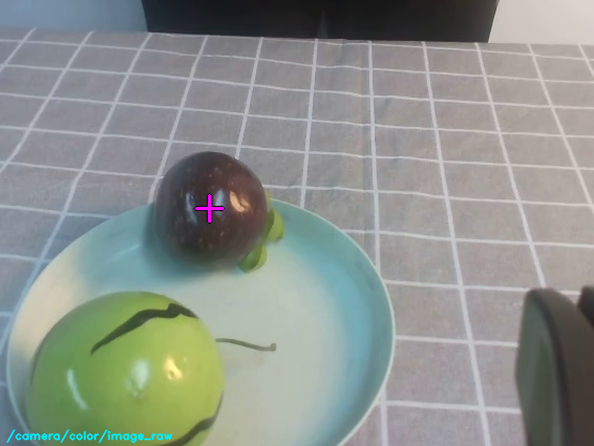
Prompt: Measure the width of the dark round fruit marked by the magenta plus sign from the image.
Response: 0.062 metres

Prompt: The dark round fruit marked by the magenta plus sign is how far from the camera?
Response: 0.333 metres

